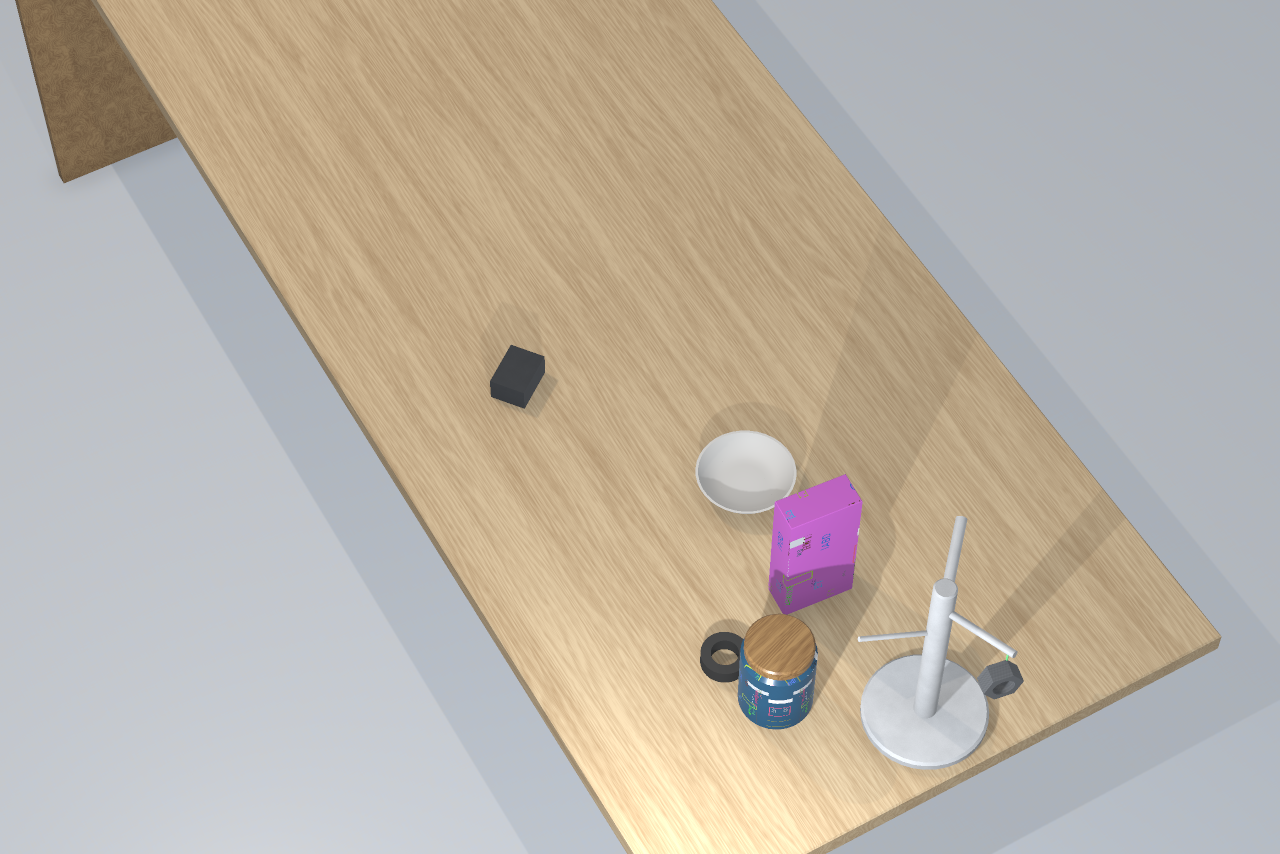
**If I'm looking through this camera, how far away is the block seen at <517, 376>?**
Approximately 339 centimeters

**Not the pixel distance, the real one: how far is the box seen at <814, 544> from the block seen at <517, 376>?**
Approximately 46 centimeters

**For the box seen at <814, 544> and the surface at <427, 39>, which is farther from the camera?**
The surface at <427, 39>

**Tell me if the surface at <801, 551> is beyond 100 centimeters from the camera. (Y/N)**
Y

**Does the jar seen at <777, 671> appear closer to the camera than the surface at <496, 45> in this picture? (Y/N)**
Y

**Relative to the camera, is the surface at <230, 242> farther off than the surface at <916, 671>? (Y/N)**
Y

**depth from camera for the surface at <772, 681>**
Approximately 306 centimeters

